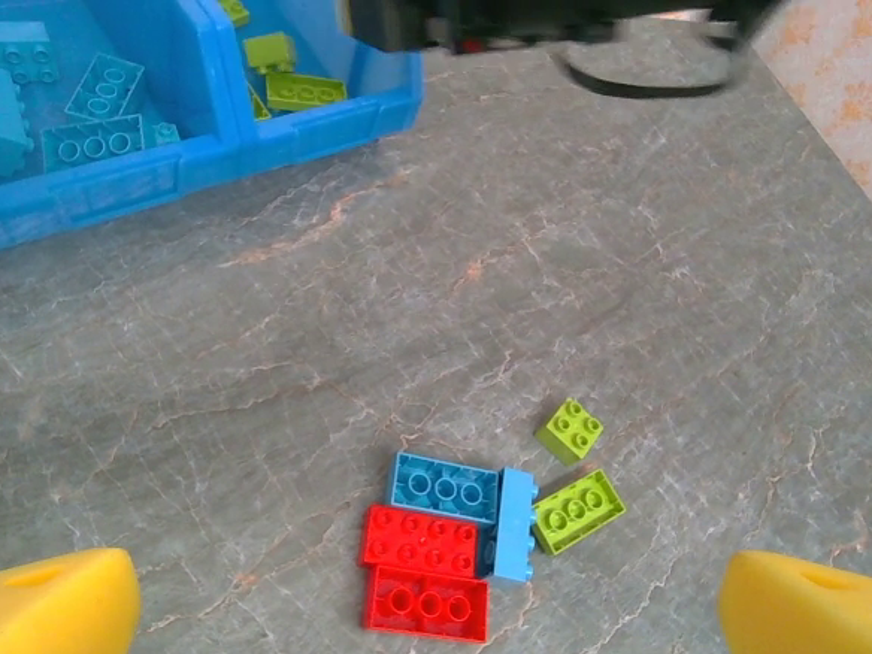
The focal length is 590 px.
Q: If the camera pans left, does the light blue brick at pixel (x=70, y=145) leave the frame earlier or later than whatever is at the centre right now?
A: Later
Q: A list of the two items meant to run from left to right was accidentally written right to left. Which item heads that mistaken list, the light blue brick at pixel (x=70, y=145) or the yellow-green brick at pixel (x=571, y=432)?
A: The yellow-green brick
